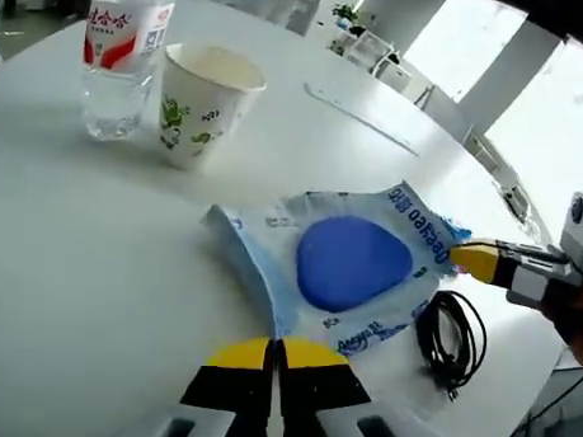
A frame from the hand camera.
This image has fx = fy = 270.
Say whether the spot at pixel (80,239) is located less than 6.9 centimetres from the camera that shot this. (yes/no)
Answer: no
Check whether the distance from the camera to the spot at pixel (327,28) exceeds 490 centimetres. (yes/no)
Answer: no
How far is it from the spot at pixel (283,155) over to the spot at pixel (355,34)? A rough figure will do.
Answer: 330 centimetres
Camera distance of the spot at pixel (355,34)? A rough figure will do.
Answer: 263 centimetres
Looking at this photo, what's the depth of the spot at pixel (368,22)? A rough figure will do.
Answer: 404 centimetres
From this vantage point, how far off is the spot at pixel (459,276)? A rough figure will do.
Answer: 31 centimetres
